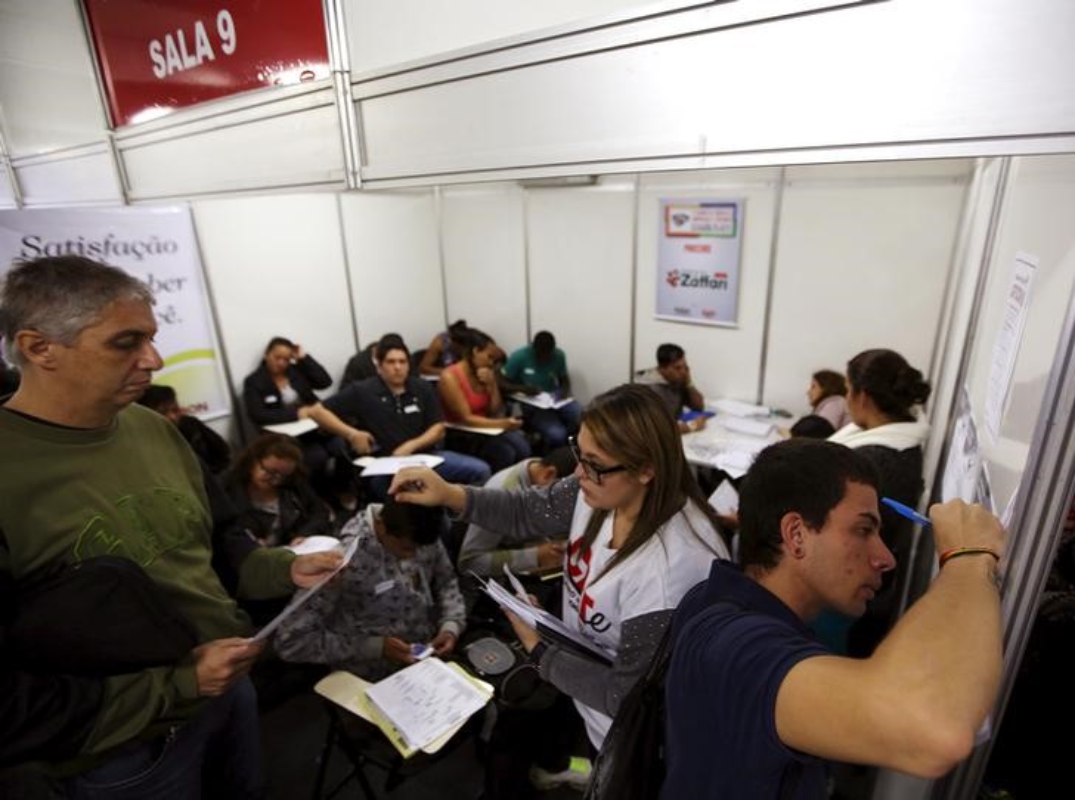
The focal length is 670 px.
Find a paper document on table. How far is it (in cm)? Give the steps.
Location: (368, 712)
Edges: (313, 690), (465, 721)
Span in pixels = √((465 - 313)² + (721 - 690)²) = 155 px
Real span ≈ 33.6 cm
Depth = focal length × real span / span in pixels = 670 × 33.6 / 155 = 145.2 cm
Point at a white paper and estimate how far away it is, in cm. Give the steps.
Location: (1009, 341)
Edges: (990, 440), (1027, 254)
Span in pixels = √((1027 - 990)² + (440 - 254)²) = 190 px
Real span ≈ 30.1 cm
Depth = focal length × real span / span in pixels = 670 × 30.1 / 190 = 106.1 cm
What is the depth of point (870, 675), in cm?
64.4
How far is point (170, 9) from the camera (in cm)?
130.8
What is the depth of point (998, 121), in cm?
64.9
